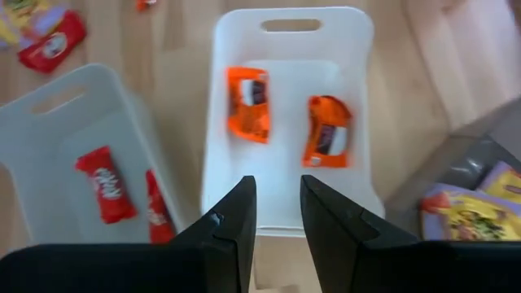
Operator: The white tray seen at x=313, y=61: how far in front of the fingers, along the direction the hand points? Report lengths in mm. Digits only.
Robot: 223
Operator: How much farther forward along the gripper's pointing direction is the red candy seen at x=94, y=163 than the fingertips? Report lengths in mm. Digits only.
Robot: 165
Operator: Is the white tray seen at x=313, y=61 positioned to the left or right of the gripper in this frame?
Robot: right
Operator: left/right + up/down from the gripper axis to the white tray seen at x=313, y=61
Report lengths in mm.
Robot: 51 right / 38 up
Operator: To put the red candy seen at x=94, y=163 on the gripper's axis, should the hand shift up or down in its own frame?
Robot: down
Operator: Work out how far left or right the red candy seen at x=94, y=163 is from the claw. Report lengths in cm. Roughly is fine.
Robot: 19 left
